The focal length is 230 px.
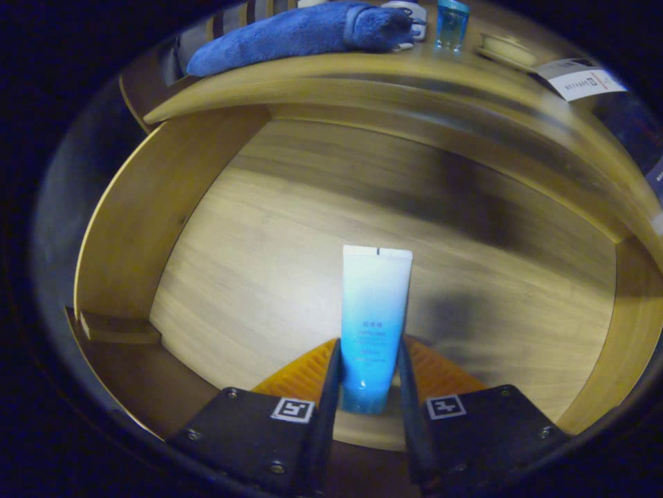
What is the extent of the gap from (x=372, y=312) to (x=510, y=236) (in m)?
0.13

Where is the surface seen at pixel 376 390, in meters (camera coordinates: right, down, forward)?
(0.024, 0.101, 0.113)

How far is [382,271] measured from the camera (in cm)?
11.7

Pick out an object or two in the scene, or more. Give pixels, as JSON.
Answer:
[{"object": "countertop", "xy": [351, 72]}, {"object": "rolled blue towel", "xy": [289, 34]}, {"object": "pale dish", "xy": [507, 48]}, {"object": "open wooden drawer", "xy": [151, 207]}, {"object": "printed card", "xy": [579, 79]}, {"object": "small blue bottle", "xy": [452, 24]}]

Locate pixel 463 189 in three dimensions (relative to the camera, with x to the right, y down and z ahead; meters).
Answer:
(0.108, -0.059, 0.160)

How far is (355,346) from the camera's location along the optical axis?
121mm

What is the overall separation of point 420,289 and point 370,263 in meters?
0.06

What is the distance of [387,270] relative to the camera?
0.12 meters

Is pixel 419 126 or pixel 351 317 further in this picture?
pixel 419 126

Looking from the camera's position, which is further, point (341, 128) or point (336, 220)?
point (341, 128)

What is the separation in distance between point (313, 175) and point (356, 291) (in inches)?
5.09

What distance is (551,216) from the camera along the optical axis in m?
0.14

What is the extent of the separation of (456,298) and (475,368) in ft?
0.21

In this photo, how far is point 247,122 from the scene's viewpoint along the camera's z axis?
208 millimetres

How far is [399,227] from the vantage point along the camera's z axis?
0.16 metres

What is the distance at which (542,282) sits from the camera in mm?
121

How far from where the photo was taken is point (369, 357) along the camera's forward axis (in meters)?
0.12

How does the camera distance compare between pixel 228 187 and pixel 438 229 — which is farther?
pixel 228 187
